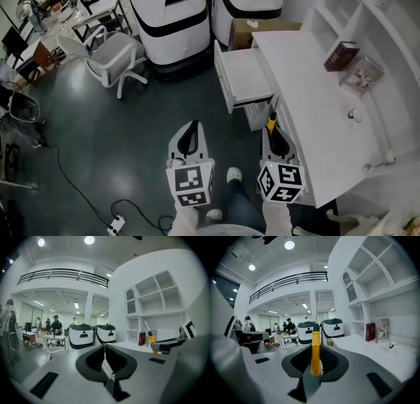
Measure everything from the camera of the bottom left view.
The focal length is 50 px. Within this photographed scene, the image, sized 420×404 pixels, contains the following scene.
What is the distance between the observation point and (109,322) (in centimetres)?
207.3

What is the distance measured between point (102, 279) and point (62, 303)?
11.432 feet

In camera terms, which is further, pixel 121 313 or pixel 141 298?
pixel 121 313

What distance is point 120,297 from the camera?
1531mm

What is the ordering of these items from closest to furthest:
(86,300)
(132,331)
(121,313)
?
(132,331), (121,313), (86,300)

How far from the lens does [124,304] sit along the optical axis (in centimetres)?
137.5

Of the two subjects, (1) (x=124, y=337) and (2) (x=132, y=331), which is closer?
(2) (x=132, y=331)

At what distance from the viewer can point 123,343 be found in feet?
2.825

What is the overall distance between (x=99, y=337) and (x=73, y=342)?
631mm

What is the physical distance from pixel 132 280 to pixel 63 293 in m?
3.333

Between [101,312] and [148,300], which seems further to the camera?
[101,312]

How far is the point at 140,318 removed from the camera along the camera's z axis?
0.764 meters

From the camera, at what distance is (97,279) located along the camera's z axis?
2.345 meters

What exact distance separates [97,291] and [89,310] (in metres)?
0.934

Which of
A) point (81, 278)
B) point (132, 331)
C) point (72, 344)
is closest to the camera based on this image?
point (72, 344)

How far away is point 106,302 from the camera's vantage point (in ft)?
11.303

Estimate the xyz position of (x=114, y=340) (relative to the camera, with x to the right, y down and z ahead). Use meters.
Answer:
(0.280, 0.598, 1.327)

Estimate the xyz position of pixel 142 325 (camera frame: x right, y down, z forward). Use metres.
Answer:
(0.718, 0.107, 0.799)

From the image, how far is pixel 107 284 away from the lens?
8.231 ft

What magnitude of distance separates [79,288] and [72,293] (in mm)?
979

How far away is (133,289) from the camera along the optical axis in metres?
0.824

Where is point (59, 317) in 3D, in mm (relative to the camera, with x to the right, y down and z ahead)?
(-4524, -254, 3910)

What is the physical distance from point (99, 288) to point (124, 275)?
1200mm
